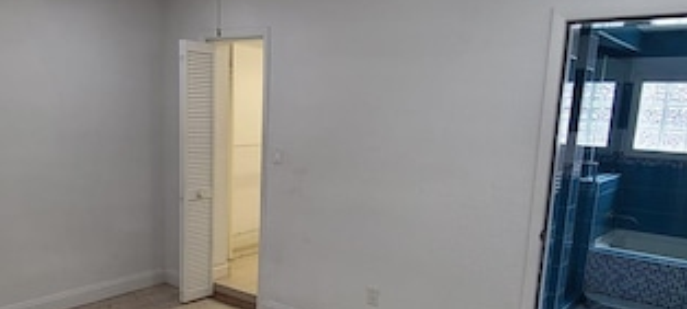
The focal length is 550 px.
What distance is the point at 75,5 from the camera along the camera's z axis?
12.2 feet

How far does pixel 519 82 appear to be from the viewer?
2.85 m

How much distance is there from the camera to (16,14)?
341 cm

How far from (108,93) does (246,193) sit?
1817 mm

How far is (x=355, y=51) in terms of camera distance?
11.1 ft

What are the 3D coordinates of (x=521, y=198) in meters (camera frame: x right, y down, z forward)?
(0.87, 0.23, 2.85)

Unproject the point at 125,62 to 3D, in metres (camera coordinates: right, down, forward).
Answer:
(-1.64, -0.67, 4.09)

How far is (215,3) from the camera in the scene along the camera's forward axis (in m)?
4.01

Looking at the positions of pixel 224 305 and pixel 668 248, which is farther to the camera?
pixel 668 248

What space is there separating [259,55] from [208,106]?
1.45 meters

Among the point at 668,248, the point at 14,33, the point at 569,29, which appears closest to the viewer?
the point at 569,29

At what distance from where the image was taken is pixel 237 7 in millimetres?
3882

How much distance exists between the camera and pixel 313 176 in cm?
359

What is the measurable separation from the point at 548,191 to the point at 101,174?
9.94 feet

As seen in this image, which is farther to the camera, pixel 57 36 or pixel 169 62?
pixel 169 62

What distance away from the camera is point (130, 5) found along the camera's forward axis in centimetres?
408

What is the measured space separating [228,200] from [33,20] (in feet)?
6.43

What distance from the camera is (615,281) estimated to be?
432 centimetres

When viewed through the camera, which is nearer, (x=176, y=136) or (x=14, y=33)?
(x=14, y=33)

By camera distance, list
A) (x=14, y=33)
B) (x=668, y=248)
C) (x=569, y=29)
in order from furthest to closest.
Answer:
(x=668, y=248) > (x=14, y=33) > (x=569, y=29)

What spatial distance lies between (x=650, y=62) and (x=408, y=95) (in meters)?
3.03

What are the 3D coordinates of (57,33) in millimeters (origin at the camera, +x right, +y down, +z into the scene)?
(-1918, -794, 3640)

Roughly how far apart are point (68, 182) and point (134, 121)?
0.70 m
